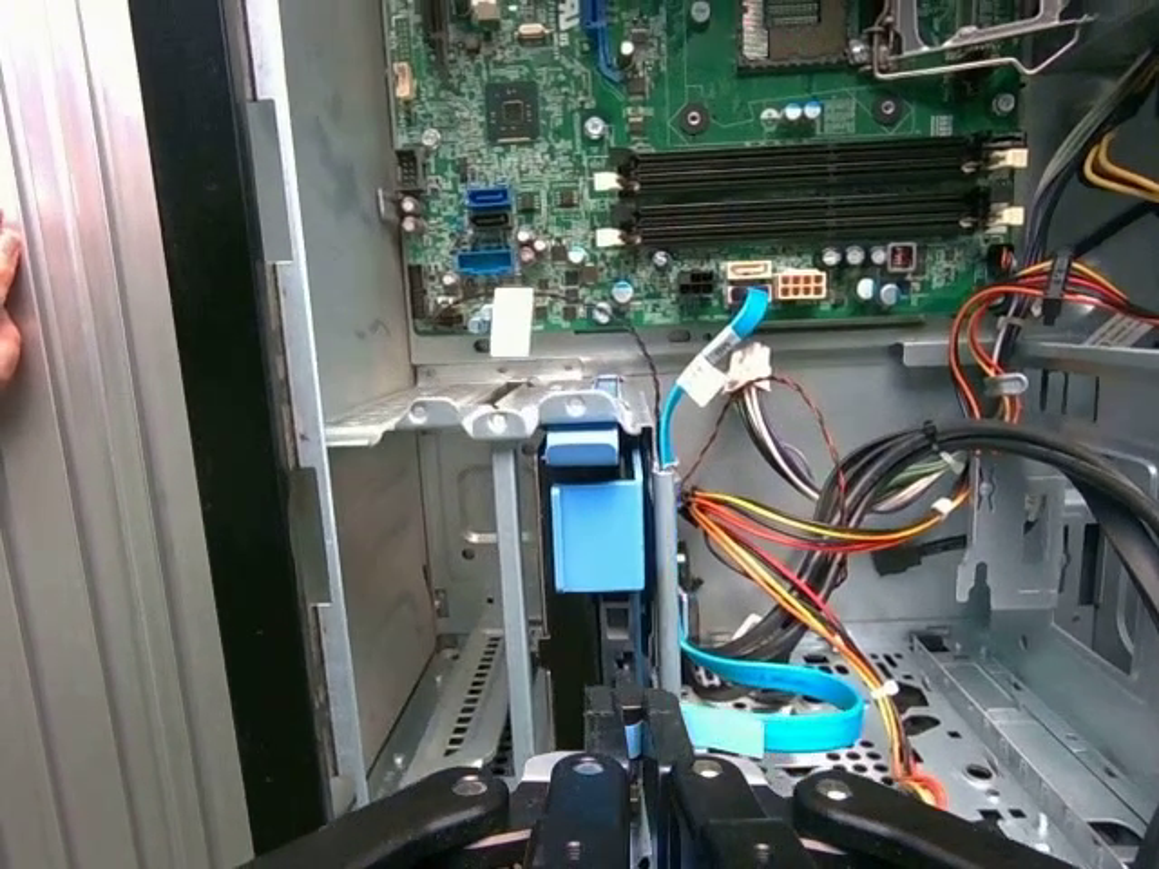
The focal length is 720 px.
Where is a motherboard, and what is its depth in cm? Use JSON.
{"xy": [641, 162], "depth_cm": 27.8}
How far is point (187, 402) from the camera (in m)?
0.15
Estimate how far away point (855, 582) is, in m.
0.33
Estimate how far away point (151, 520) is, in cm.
34.6
